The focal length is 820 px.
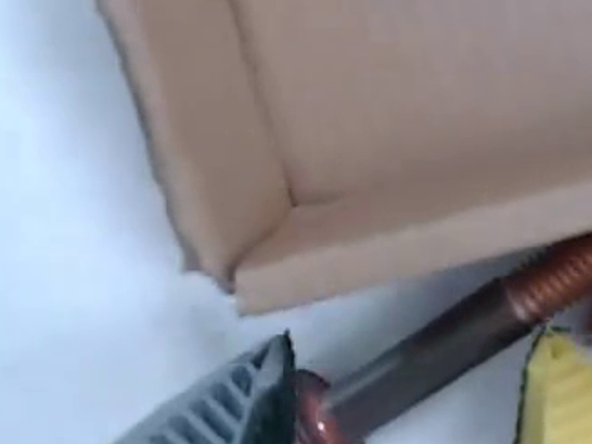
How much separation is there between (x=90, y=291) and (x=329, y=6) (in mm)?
64

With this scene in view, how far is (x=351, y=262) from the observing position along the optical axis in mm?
101

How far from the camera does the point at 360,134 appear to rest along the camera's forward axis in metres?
0.135

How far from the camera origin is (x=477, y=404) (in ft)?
0.449

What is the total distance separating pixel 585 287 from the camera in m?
0.126

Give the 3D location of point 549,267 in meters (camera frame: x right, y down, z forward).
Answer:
(0.039, 0.007, 0.127)

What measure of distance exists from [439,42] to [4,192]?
79mm

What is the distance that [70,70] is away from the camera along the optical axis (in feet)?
0.470

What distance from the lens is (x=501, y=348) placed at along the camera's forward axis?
129 millimetres

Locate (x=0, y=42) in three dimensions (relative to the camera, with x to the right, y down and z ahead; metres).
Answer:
(-0.050, -0.031, 0.145)

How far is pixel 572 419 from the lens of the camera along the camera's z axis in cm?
10.5

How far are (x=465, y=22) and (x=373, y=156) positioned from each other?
0.026 meters

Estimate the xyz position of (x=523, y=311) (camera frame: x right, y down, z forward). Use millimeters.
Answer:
(35, 14, 127)

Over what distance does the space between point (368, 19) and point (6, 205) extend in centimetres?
7.1

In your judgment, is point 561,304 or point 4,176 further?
point 4,176

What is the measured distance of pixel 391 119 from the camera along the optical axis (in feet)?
0.438

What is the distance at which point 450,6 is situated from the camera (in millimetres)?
130

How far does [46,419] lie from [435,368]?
71mm

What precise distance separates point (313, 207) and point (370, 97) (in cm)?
2.0
